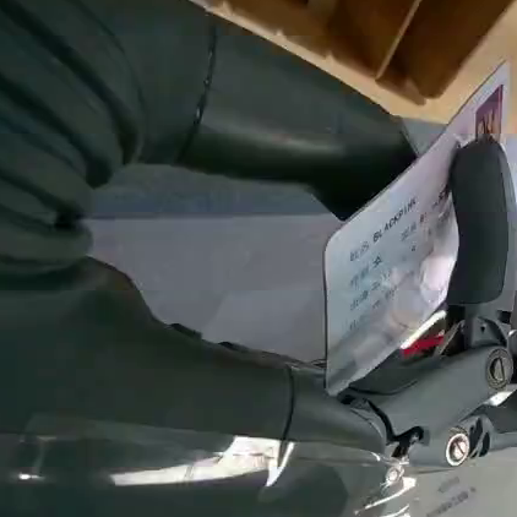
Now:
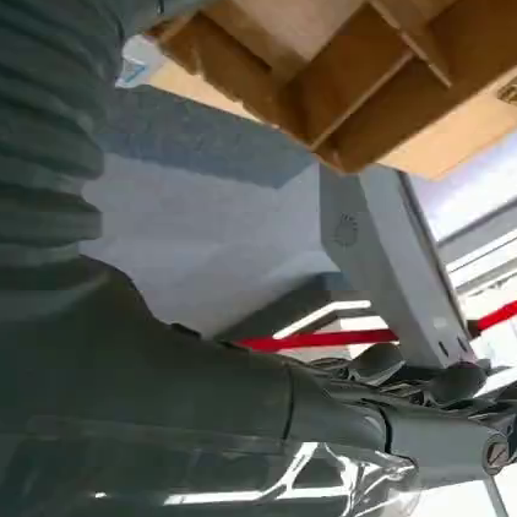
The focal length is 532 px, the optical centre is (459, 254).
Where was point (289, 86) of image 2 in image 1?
[335, 18]
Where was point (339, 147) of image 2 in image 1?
[410, 74]
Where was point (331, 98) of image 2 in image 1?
[386, 6]
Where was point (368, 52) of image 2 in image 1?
out of view
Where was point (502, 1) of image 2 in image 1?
out of view
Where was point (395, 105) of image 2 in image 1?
out of view
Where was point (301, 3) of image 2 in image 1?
out of view
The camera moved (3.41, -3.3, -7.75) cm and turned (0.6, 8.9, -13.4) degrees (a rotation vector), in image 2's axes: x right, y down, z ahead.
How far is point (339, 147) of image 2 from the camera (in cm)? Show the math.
In image 1: (410, 74)
Lens distortion: small
Without the rotation = (410, 74) rotated by (-0.6, -8.9, 13.4) degrees = (370, 60)
Parallax in y = 60 - 147 = -87 px
Pixels from centre = 60 - 254 = -194 px
Depth = (focal length * move down - pixels from centre * move ahead) / parallax = (532 * (-3.3) - (-194) * (-7.75)) / (-87) = (-1755.6 - 1503.5) / (-87) = -3259.1 / (-87) = 37.5 cm
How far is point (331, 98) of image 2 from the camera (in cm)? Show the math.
In image 1: (386, 6)
Lens distortion: small
Without the rotation = (386, 6) rotated by (-0.6, -8.9, 13.4) degrees = (362, -14)
Parallax in y = -14 - 98 = -112 px
Pixels from centre = -14 - 254 = -268 px
Depth = (focal length * move down - pixels from centre * move ahead) / parallax = (532 * (-3.3) - (-268) * (-7.75)) / (-112) = (-1755.6 - 2077) / (-112) = -3832.6 / (-112) = 34.2 cm
